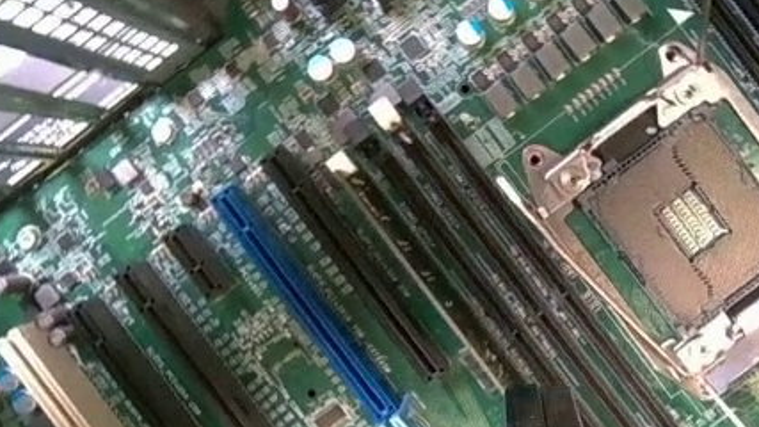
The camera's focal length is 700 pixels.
1. Width of the empty CPU socket at (701, 219) greater than 2.9 in? Yes or no?
no
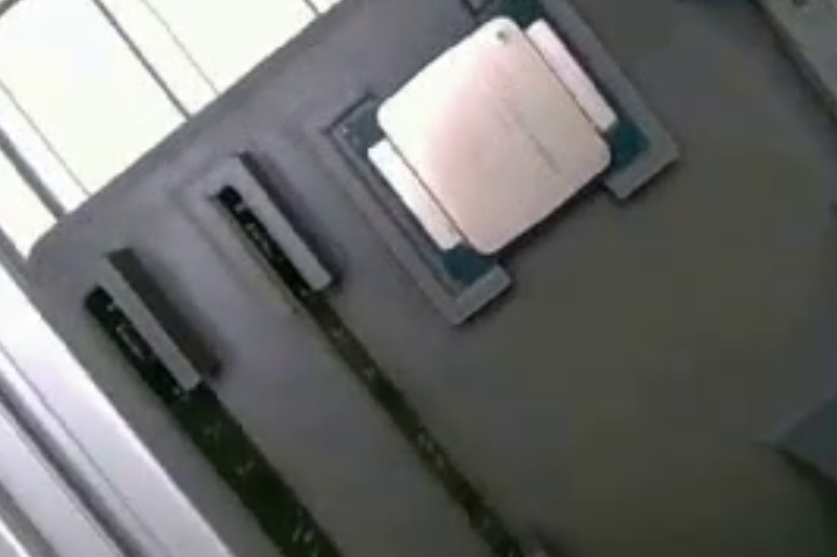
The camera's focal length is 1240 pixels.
2. Width of the processor chip at (486, 133) greater than 3 in? Yes or no?
no
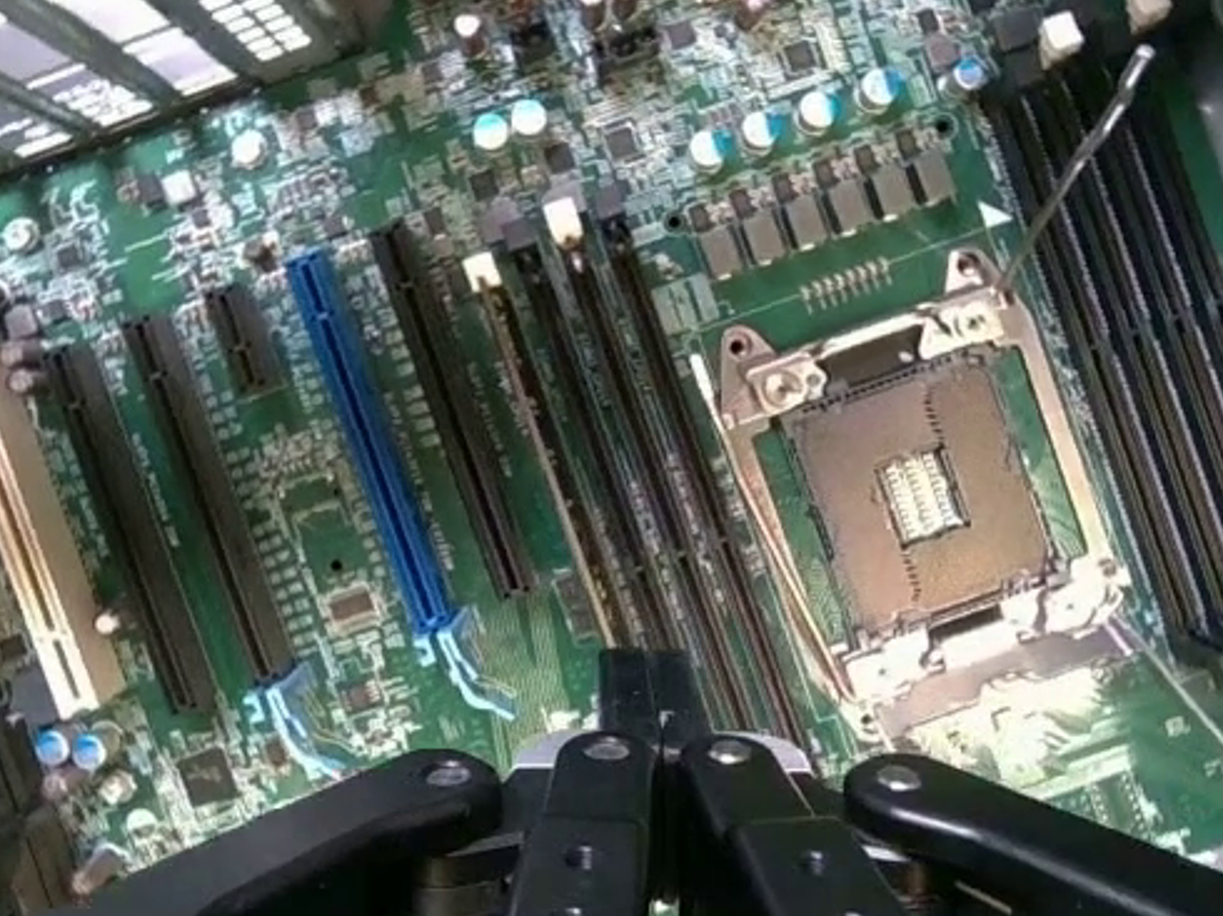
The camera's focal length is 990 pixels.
3. Width of the bare processor socket at (922, 502) greater than 6 in? Yes or no?
no
